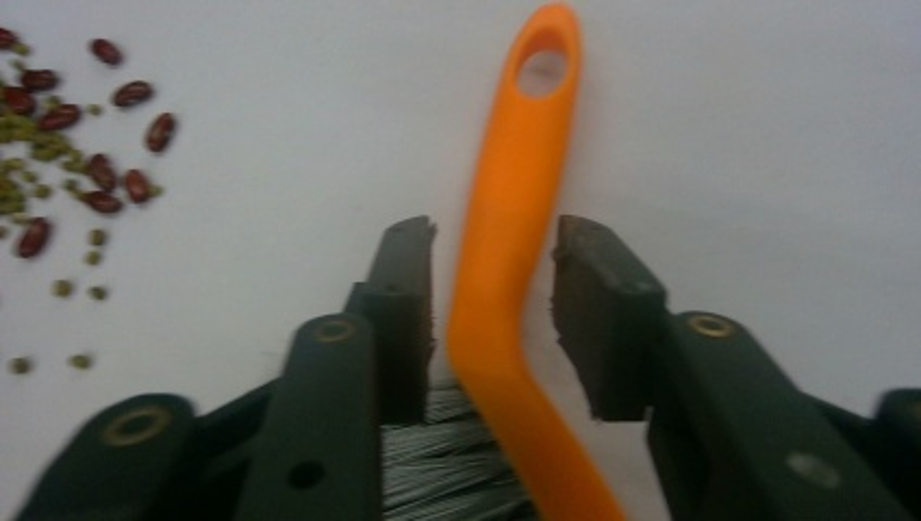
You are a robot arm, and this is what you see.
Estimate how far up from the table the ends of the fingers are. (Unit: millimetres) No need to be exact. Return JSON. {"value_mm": 25}
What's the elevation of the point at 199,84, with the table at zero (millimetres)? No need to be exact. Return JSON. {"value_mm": 0}
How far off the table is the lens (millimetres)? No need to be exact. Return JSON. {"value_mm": 135}
